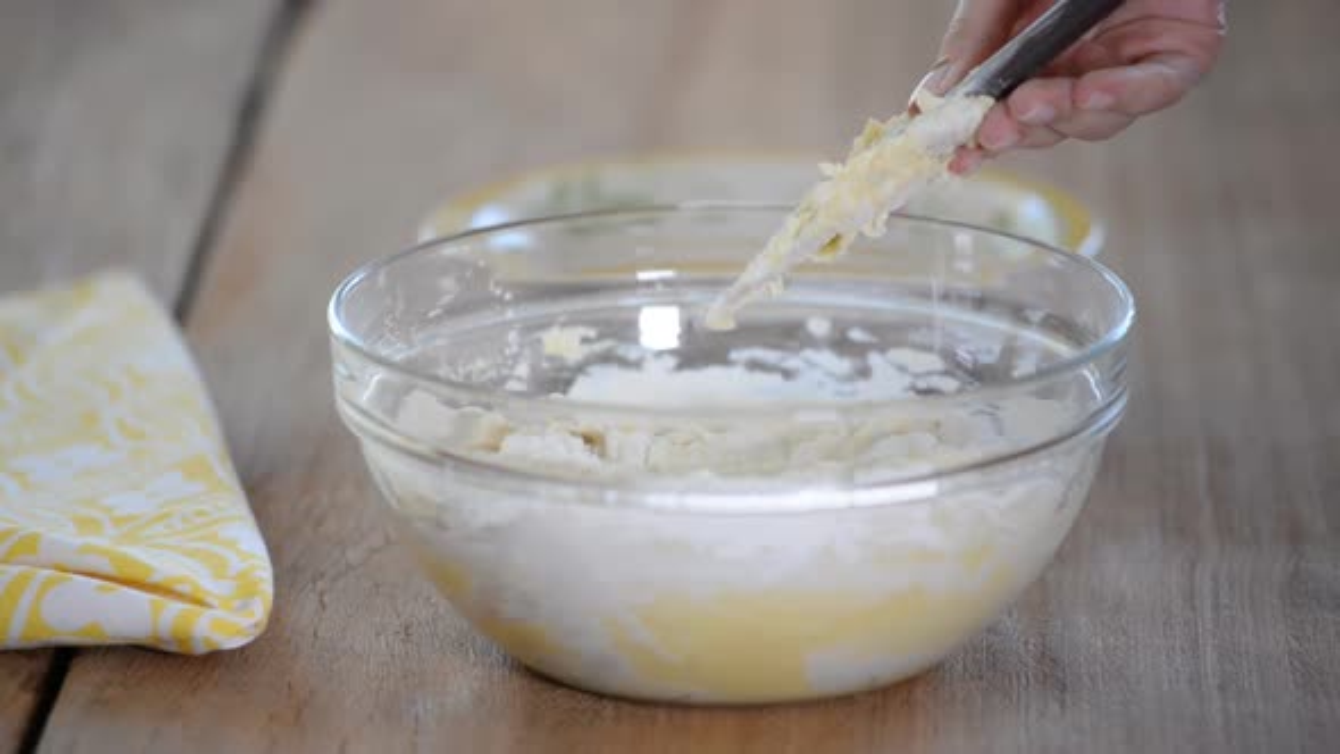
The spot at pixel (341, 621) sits 0.918 m from the camera.
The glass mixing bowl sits 0.828 m from the camera.
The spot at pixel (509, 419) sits 0.813 m from the camera.
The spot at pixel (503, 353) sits 0.987 m from the camera.
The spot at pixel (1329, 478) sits 1.031 m from the camera.
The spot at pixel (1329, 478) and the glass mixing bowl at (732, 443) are 0.297 m apart.
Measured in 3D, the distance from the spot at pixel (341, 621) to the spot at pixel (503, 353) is 0.119 m.
